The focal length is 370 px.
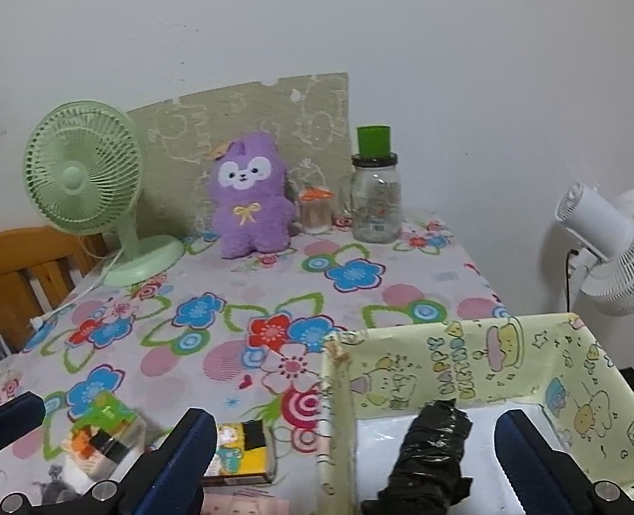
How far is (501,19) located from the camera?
54.3cm

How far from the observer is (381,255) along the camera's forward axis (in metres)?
0.56

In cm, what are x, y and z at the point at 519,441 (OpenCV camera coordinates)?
(5.8, 5.1, 8.4)

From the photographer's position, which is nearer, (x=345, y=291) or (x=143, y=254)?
(x=345, y=291)

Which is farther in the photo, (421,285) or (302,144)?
(302,144)

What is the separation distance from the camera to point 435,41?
0.58m

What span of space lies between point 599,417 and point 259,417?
0.911 ft

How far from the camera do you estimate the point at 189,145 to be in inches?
26.40

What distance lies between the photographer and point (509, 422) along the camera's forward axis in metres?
0.09

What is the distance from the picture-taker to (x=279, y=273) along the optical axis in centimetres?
54.1

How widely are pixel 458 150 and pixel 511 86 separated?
0.18 meters

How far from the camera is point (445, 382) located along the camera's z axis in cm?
25.0

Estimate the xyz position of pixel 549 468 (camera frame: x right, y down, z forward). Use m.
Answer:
(0.057, 0.051, 0.066)

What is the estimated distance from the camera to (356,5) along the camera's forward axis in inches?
21.80

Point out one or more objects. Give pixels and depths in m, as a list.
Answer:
- yellow patterned box [477, 363]: 0.244 m
- counter [262, 285]: 0.518 m

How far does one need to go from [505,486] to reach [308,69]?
672 mm

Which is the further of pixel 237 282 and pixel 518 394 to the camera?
pixel 237 282

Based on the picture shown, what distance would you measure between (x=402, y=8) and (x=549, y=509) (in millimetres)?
726
